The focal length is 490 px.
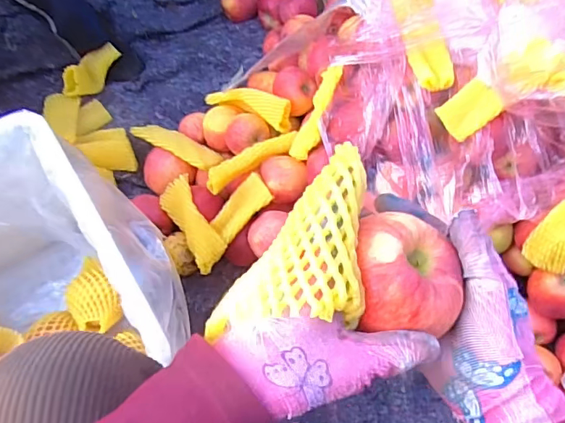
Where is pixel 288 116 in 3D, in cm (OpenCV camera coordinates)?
(0.9, -14.4, 74.0)

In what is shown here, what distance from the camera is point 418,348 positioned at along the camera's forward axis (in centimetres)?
25.8

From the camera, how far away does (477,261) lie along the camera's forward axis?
0.280 m

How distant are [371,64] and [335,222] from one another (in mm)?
433

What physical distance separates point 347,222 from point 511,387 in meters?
0.127

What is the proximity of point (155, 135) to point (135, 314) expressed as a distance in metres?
0.395

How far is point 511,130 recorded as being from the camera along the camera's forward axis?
2.018 ft

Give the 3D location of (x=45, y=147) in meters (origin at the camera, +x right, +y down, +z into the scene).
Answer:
(-0.260, -0.070, 0.535)

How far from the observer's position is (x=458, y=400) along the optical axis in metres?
0.290

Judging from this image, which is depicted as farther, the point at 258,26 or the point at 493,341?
the point at 258,26

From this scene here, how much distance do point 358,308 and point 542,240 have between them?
48.6 centimetres

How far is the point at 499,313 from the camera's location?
0.269 metres

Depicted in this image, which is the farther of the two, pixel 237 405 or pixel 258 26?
pixel 258 26

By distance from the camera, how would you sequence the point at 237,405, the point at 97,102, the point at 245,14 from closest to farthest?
the point at 237,405
the point at 97,102
the point at 245,14

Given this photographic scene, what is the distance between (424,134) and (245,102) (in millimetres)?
284

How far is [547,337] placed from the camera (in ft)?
2.307

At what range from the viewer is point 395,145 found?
2.109 ft

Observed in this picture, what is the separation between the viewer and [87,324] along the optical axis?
25.24 inches

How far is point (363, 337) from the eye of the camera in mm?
260

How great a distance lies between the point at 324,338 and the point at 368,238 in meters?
0.061

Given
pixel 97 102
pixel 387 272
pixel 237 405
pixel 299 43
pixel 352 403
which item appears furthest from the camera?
pixel 97 102

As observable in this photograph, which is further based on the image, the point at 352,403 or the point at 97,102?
the point at 97,102

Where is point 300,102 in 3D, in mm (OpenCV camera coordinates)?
(27, -165, 737)
